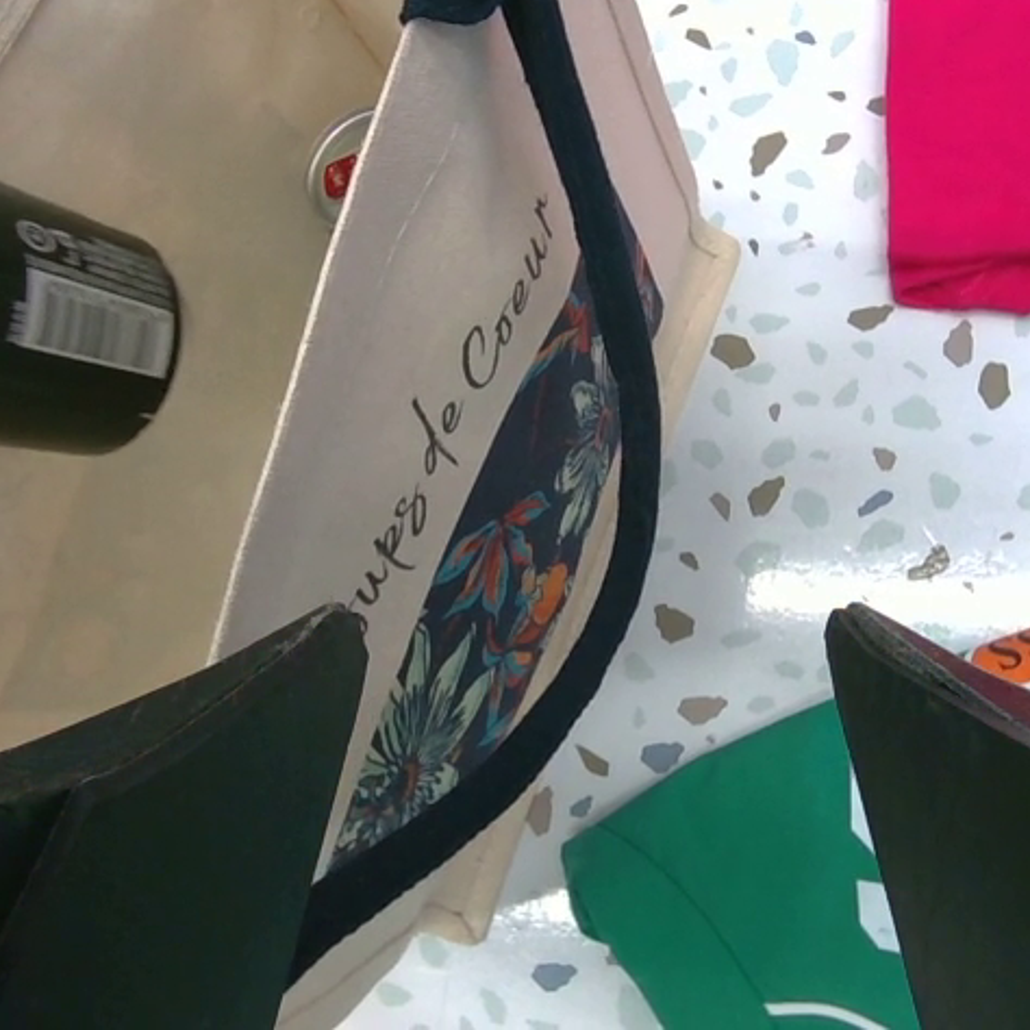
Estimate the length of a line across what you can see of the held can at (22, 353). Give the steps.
Physical size ≈ 5.0 cm
Edges: (13, 445), (39, 201)
Apparent size = √((39 − 13)² + (445 − 201)²) = 245 px
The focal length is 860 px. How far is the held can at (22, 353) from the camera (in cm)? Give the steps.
Depth = focal length × physical size / apparent size = 860 × 5.0 / 245 = 17.6 cm
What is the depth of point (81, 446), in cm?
18.6
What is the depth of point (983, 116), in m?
0.368
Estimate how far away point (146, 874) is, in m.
0.080
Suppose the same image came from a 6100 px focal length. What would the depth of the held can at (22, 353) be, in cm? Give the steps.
Depth = focal length × physical size / apparent size = 6100 × 5.0 / 245 = 124.5 cm
